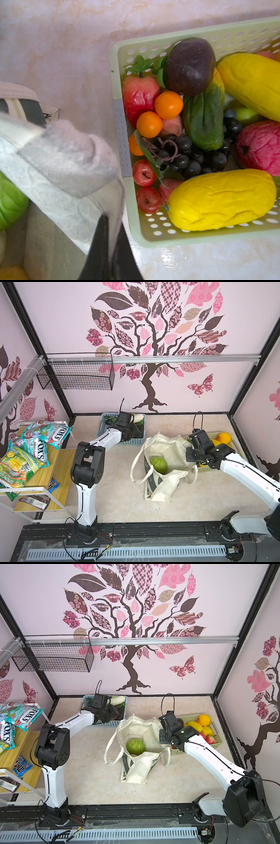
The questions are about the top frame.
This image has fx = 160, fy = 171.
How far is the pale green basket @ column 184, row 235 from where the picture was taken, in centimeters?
17.8 centimeters or so.
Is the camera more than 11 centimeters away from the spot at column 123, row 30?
Yes
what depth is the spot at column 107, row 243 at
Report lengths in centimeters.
It's roughly 7.1 centimeters from the lens.
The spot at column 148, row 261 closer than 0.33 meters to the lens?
Yes
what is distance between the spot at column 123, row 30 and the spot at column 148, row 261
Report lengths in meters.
Estimated: 0.346 meters.
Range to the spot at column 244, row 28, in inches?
Its depth is about 8.3 inches.
